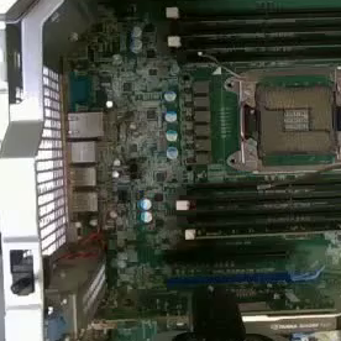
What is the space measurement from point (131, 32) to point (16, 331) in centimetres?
22.6

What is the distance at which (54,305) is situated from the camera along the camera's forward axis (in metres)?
0.241

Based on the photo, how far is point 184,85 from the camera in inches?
14.04

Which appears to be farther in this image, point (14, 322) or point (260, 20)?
point (260, 20)

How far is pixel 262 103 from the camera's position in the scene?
1.166 ft

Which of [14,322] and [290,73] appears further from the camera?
[290,73]

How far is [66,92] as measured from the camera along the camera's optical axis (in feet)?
1.113

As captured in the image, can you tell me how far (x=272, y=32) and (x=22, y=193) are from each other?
0.227 m

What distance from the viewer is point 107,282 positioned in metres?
0.353

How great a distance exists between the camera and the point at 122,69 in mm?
358

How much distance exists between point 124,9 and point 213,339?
291 mm

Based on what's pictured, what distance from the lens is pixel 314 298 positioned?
31.4 centimetres

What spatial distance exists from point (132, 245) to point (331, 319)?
0.482 ft

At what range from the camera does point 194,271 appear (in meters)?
0.362

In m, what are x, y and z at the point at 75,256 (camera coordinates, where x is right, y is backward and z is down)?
(-0.059, -0.308, 0.054)

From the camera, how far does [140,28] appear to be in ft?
1.162

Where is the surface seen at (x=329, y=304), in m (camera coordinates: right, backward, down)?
(0.099, -0.303, 0.083)

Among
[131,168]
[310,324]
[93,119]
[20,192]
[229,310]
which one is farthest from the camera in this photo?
[131,168]

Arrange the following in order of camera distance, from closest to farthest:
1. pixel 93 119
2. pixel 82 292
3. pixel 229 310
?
1. pixel 229 310
2. pixel 82 292
3. pixel 93 119

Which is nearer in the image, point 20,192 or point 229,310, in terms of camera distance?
point 229,310

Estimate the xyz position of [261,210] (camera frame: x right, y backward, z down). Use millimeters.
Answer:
(66, -351, 29)

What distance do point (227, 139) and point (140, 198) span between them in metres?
0.078

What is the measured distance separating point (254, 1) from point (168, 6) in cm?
6.3
